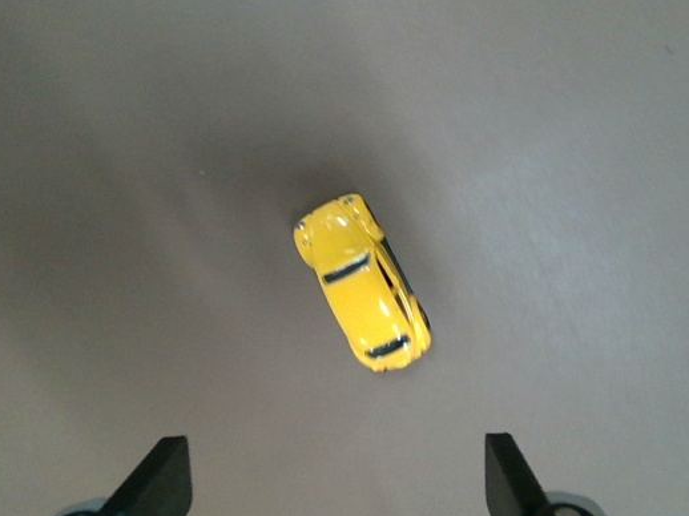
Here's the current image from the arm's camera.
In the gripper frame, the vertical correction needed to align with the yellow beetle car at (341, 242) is 2.1 inches up.
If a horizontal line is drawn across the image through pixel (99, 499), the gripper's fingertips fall above it.
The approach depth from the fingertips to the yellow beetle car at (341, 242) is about 4.5 inches.
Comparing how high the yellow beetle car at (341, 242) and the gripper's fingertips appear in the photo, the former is higher.
